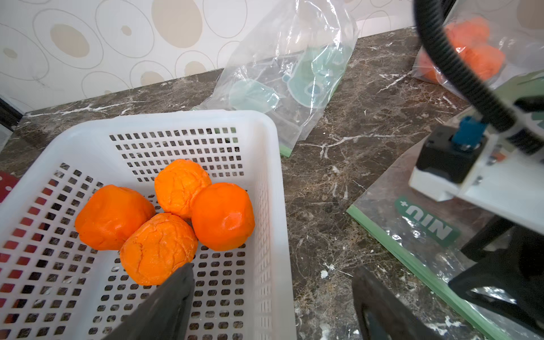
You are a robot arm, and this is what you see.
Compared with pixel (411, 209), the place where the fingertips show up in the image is lower.
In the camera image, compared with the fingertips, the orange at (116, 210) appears higher.
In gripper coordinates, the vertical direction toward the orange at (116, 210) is down.
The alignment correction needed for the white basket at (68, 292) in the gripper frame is 21 cm to the left and 11 cm down.
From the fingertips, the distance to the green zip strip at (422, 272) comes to 23 cm.
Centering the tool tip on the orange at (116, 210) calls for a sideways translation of 17 cm to the left.
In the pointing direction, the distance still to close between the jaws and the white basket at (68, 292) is 6 cm.
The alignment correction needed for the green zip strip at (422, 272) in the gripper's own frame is 18 cm to the right and 12 cm down.
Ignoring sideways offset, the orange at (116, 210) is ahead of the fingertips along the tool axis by 10 cm.
